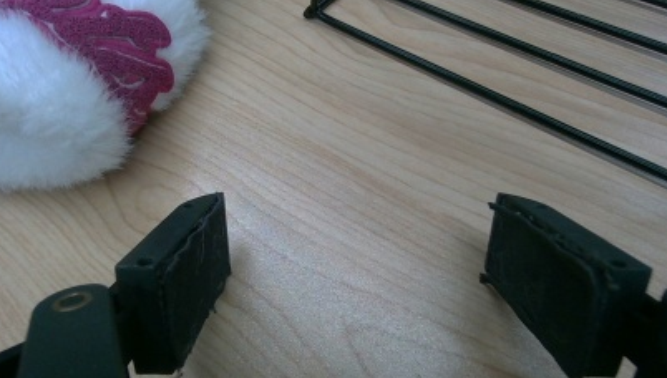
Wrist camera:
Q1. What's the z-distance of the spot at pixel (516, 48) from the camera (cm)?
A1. 14.9 cm.

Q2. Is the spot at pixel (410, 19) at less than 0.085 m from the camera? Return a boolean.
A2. False

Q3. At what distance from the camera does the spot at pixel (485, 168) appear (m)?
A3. 0.120 m.

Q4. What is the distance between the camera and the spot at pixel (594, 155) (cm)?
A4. 12.3 cm.

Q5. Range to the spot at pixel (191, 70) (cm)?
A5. 14.0 cm.

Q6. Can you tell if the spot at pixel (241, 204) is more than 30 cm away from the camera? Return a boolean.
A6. False

